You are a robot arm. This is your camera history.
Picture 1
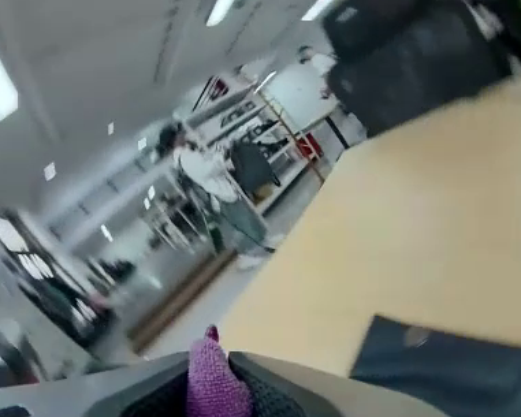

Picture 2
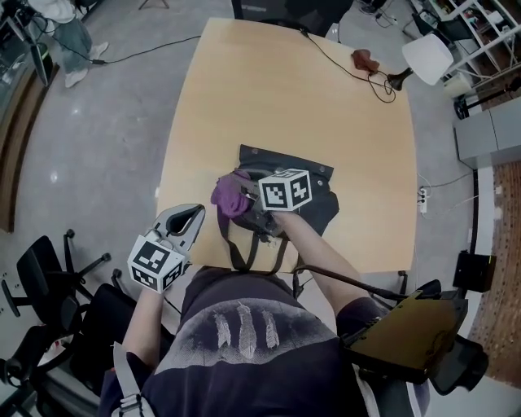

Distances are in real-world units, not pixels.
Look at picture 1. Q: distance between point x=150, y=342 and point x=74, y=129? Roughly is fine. 294 cm
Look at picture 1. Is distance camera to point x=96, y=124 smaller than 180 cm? no
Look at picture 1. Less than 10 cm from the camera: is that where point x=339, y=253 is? no
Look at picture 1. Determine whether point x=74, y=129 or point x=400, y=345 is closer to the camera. point x=400, y=345
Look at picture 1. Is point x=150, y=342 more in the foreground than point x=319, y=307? no
